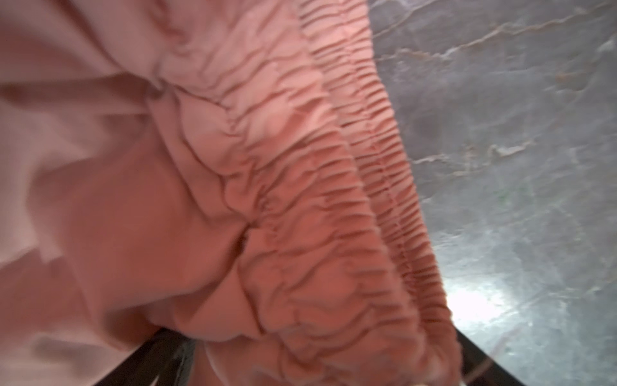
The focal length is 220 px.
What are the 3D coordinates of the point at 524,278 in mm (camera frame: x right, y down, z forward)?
(96, 36, 96)

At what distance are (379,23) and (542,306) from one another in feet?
0.44

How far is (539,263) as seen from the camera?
0.09m

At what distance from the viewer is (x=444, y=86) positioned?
3.40 inches

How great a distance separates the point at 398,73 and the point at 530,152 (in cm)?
6.1

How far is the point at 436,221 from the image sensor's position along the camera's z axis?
0.10 m

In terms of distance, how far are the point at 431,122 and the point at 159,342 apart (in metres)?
0.13

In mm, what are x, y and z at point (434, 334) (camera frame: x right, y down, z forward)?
(42, 44, 71)

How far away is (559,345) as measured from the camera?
9.9 cm

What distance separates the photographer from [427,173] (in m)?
0.09

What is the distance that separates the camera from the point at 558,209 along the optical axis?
0.09m

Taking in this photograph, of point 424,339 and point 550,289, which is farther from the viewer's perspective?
point 550,289

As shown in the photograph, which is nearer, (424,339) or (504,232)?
(424,339)

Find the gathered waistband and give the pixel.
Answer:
[367, 200]

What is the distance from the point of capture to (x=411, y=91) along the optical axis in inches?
3.46

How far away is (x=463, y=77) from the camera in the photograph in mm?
85
